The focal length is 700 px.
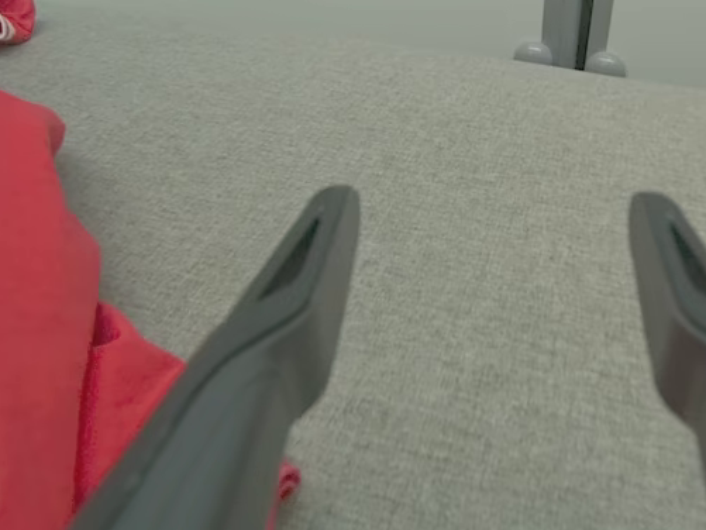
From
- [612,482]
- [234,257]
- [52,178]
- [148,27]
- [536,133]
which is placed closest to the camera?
[612,482]

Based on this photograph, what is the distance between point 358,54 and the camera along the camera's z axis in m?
0.377

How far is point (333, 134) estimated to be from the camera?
0.293 meters

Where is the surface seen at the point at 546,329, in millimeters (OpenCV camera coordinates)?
(57, 19, 202)

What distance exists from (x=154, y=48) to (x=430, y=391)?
0.274 meters

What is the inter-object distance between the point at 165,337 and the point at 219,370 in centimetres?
14.0

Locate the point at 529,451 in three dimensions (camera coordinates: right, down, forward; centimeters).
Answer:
(4.4, 4.7, 17.4)

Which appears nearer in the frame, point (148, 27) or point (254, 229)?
point (254, 229)

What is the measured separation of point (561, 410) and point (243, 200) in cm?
13.8

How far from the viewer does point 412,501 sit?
0.557ft

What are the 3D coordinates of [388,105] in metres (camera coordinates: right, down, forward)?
(0.015, -0.073, 0.314)

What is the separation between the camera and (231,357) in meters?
0.081

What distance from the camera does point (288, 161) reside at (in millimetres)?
278

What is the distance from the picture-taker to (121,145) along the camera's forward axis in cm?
29.4

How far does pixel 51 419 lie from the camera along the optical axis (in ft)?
0.564

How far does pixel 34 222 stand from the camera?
201mm

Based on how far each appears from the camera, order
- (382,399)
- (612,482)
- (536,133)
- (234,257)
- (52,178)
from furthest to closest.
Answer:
1. (536,133)
2. (234,257)
3. (52,178)
4. (382,399)
5. (612,482)

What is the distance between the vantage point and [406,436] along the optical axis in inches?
7.16

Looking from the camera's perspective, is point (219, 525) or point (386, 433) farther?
point (386, 433)

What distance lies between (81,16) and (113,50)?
7.0 centimetres

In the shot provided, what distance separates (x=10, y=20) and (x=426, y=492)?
0.355 m

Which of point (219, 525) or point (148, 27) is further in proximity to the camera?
point (148, 27)
